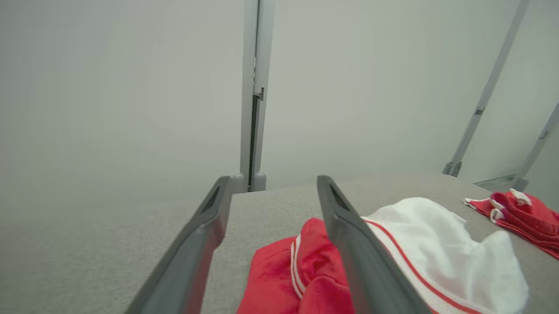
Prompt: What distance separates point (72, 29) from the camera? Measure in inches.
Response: The camera is 15.7 inches from point (72, 29).

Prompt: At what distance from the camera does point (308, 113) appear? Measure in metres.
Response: 0.669 metres or so.

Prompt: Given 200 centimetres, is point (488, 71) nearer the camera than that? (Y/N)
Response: Y

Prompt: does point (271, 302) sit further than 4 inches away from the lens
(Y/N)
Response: Y

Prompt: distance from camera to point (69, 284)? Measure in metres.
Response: The camera is 0.186 metres from point (69, 284).

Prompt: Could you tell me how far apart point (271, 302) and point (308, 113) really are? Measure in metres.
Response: ~0.575 metres

